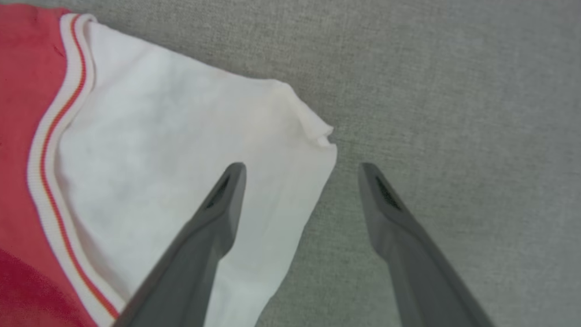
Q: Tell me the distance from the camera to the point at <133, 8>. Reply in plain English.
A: The image puts the point at <133, 8> at a depth of 12.0 cm.
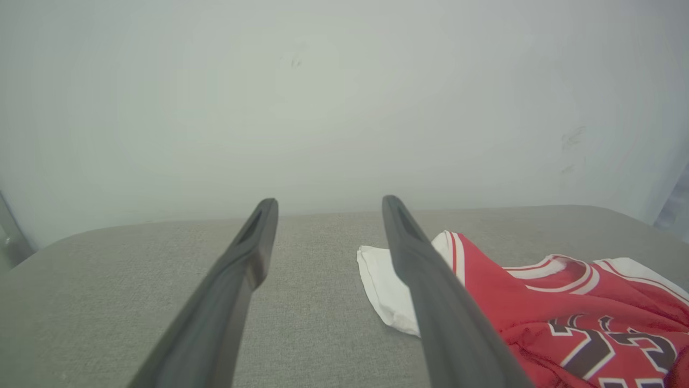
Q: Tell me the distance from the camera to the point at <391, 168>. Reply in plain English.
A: The image puts the point at <391, 168> at a depth of 63.7 cm.
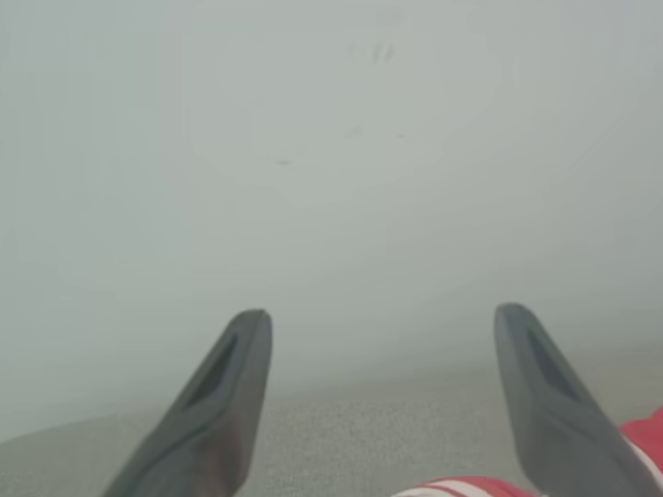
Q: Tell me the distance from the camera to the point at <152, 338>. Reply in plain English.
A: The image puts the point at <152, 338> at a depth of 64.6 cm.
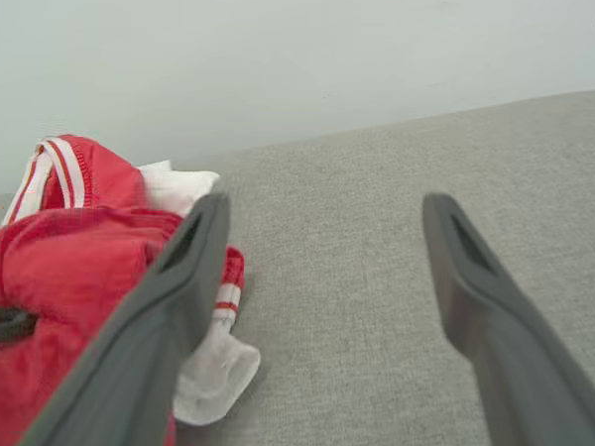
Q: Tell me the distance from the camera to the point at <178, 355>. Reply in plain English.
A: The image puts the point at <178, 355> at a depth of 8.2 cm.
